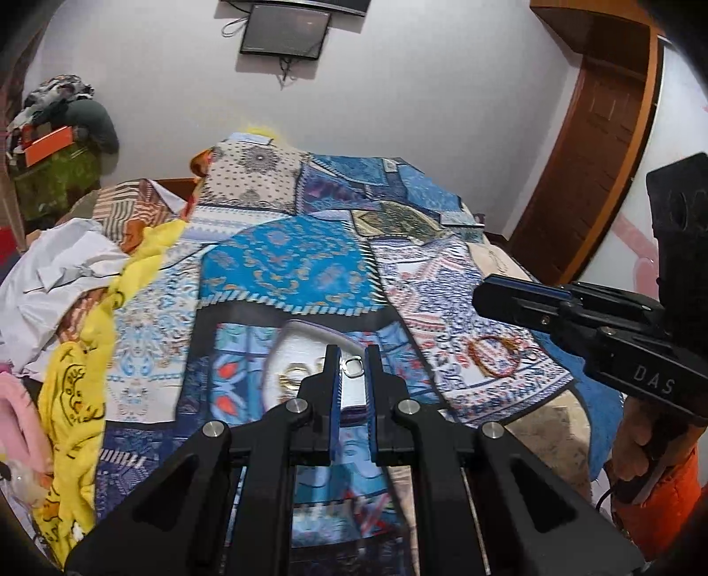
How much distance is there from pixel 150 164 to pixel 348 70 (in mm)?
1206

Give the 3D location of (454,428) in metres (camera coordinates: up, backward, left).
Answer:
(-0.043, -0.070, -0.030)

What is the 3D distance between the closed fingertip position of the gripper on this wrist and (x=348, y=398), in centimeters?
8.4

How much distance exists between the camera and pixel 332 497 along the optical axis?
148 millimetres

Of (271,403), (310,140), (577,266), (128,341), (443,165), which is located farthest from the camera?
(443,165)

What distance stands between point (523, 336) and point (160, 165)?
172.1 cm

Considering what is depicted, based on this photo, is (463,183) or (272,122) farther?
(463,183)

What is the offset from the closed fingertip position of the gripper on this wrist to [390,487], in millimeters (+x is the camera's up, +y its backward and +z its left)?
(-107, -21, -26)

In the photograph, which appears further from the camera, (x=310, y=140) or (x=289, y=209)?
(x=310, y=140)

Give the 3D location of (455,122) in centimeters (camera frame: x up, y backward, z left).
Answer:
(105.2, -143.0, -64.6)

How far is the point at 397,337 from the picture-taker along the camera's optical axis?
277 millimetres

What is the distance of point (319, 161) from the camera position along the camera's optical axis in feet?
2.364

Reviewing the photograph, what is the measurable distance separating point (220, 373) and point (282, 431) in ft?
0.545

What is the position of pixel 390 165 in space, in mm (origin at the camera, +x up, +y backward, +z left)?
(415, -870, -125)

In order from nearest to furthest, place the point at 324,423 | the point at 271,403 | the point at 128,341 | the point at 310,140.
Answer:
the point at 324,423 < the point at 271,403 < the point at 128,341 < the point at 310,140

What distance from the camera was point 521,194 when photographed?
6.421ft

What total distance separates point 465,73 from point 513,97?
1.487 ft

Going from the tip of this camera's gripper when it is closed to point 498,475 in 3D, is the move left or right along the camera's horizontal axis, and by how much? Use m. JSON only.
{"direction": "right", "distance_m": 0.035}

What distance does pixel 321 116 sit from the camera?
4.139 ft

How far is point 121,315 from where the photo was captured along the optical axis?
8.69 inches

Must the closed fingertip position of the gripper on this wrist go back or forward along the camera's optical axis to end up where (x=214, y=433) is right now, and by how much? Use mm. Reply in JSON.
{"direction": "back", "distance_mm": 69}

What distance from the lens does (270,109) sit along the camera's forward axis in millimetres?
1157

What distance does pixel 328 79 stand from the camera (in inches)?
44.05

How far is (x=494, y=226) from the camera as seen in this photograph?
2.149 meters

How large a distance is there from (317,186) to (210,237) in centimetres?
31.2

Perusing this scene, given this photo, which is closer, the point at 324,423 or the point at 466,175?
the point at 324,423

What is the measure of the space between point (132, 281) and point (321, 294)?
0.293m
